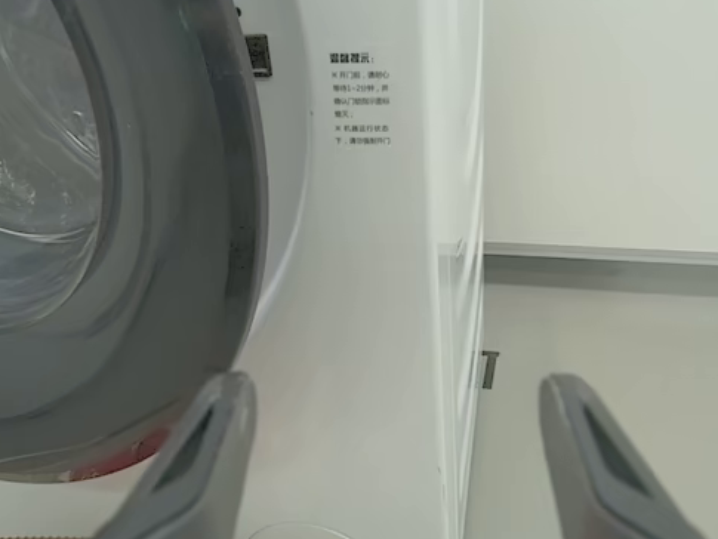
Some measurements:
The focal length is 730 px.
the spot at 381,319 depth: 42.1 cm.
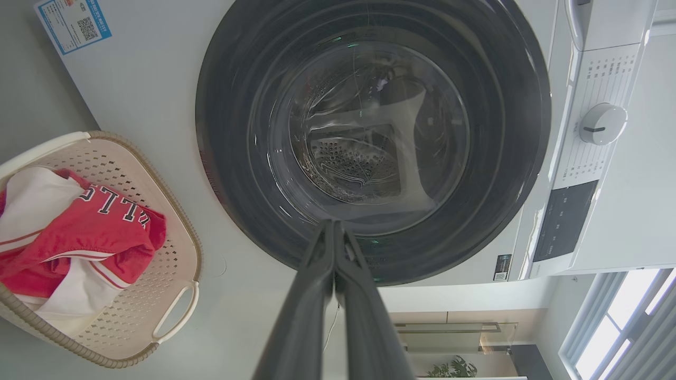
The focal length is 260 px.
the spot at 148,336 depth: 33.3 cm.
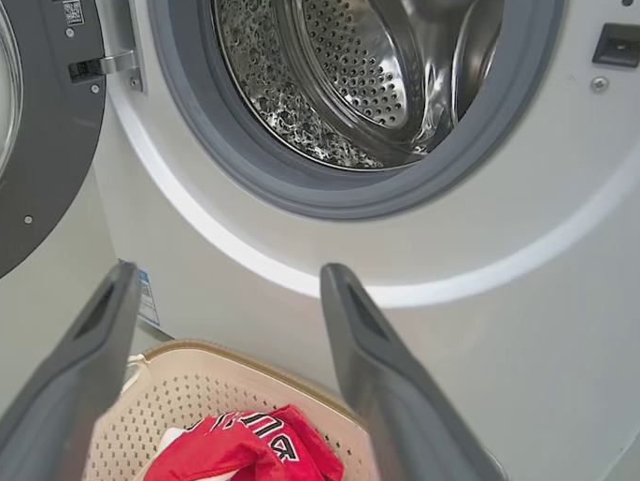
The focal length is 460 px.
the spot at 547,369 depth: 37.4 cm.
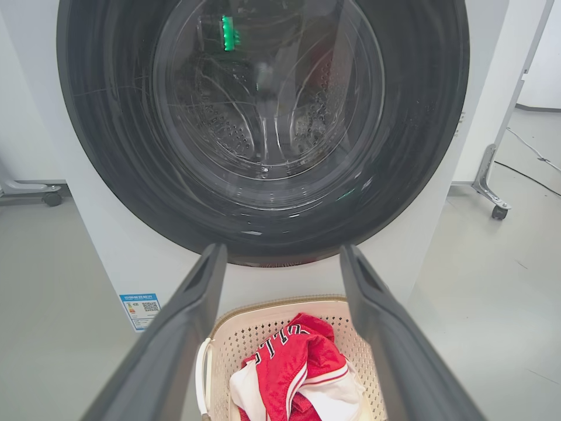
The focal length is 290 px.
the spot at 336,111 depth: 40.5 cm.
